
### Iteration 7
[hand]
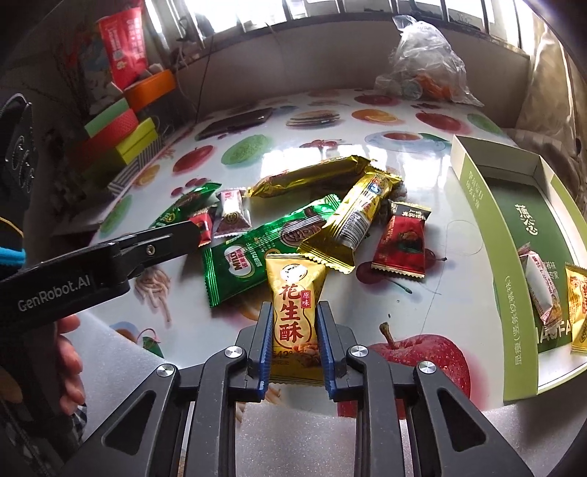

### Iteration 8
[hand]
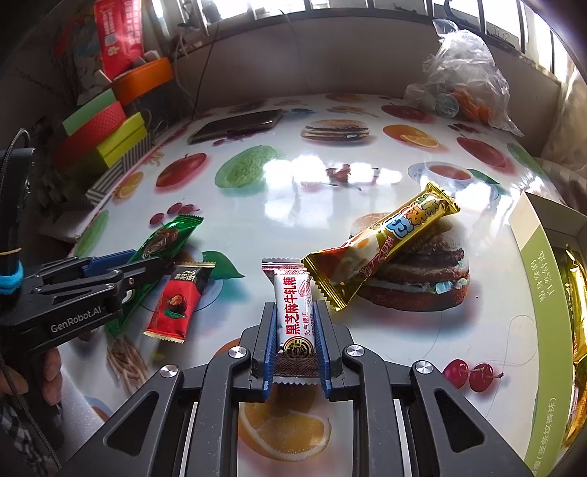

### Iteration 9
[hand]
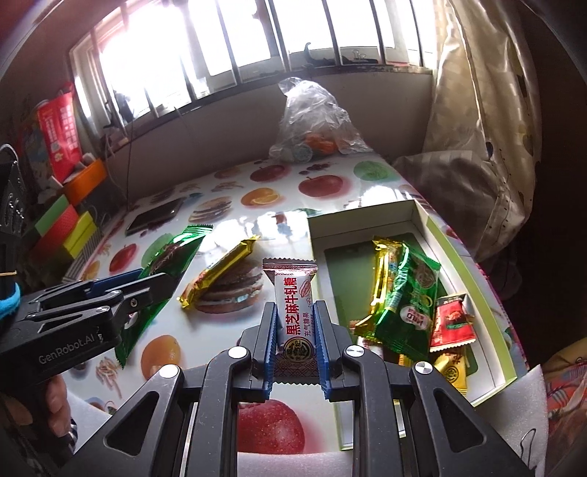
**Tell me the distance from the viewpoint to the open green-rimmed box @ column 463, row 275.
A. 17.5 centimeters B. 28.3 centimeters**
A

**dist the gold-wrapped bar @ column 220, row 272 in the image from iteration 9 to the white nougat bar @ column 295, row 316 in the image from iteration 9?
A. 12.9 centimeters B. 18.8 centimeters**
B

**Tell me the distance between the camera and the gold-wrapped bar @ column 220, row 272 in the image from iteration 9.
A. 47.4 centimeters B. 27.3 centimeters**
B

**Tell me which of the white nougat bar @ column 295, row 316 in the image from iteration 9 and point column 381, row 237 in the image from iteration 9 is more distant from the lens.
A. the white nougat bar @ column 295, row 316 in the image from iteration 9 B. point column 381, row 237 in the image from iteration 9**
B

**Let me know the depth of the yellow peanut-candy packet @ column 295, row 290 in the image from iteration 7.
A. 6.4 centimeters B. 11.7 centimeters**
B

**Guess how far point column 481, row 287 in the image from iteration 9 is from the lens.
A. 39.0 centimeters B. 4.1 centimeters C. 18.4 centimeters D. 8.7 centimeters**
C

